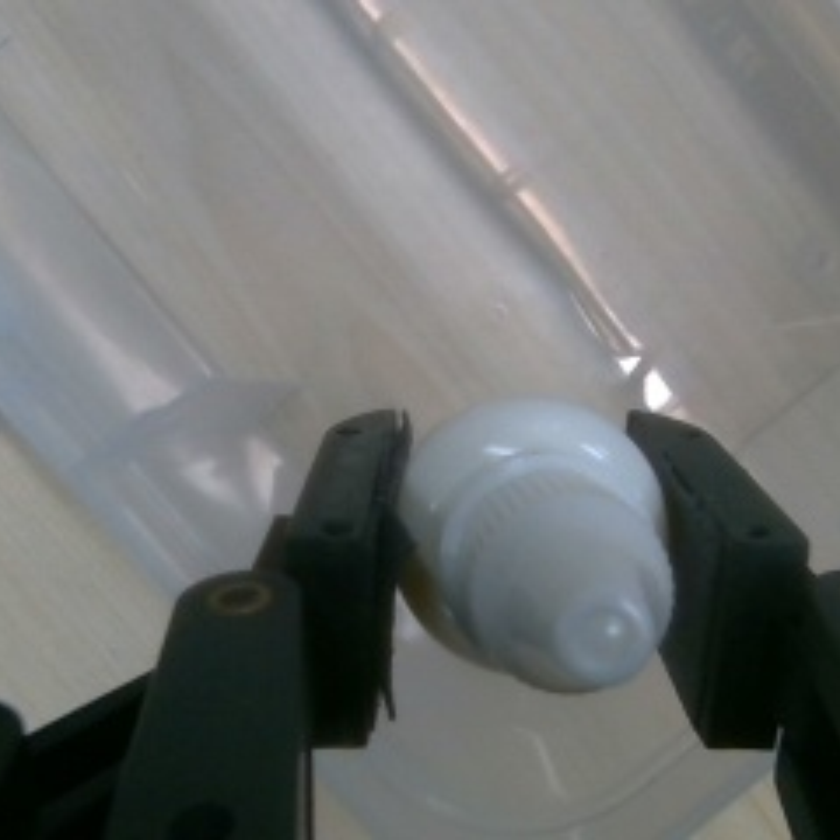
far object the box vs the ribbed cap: the box
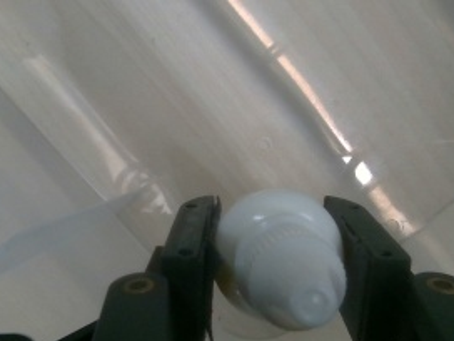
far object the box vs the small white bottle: the box
